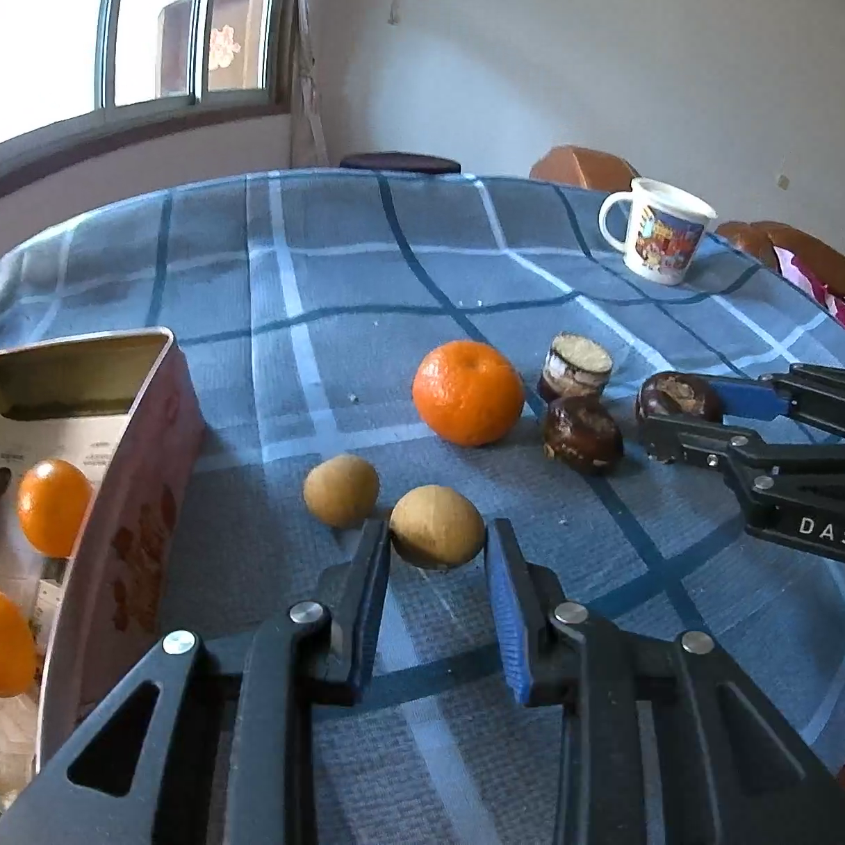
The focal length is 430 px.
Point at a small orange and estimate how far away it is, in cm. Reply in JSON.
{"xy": [469, 395], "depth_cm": 16.7}
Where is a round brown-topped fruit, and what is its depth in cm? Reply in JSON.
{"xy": [581, 432], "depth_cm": 16.5}
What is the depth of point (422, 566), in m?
0.117
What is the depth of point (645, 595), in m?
0.135
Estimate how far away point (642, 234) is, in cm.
37.6
